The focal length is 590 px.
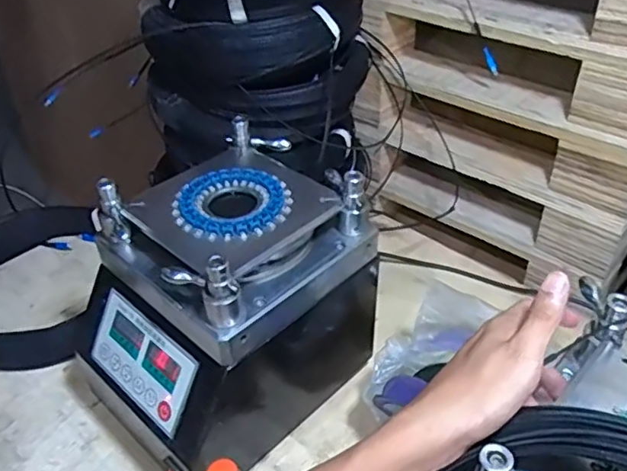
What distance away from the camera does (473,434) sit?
35.0cm

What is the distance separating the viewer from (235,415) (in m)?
0.701

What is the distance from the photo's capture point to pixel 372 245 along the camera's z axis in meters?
0.632

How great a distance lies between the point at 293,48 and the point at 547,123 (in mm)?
385

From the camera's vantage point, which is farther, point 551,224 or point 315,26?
point 551,224

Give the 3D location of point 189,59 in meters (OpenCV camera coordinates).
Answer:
(-0.177, -0.251, 0.848)

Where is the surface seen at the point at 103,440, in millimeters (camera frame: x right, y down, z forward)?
(-251, 245, 702)

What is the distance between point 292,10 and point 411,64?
30.1cm

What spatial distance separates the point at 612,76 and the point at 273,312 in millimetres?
555

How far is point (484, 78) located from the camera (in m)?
0.968

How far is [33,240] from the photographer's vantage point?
3.217 ft

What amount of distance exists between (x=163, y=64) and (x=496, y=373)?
69.4 centimetres

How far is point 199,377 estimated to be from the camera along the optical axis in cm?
55.0

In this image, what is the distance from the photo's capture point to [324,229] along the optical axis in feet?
2.017

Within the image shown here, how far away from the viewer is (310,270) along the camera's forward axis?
1.920ft

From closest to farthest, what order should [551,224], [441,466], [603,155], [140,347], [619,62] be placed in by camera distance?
1. [441,466]
2. [140,347]
3. [619,62]
4. [603,155]
5. [551,224]

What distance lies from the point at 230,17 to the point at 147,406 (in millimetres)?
512

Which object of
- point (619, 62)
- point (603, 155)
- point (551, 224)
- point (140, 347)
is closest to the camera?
point (140, 347)

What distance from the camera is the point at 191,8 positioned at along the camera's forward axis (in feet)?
2.647

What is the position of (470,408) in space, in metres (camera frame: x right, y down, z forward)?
(0.093, 0.103, 0.349)

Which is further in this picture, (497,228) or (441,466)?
(497,228)

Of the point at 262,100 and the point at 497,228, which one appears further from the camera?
the point at 497,228

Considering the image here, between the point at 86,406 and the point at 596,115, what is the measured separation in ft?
2.542
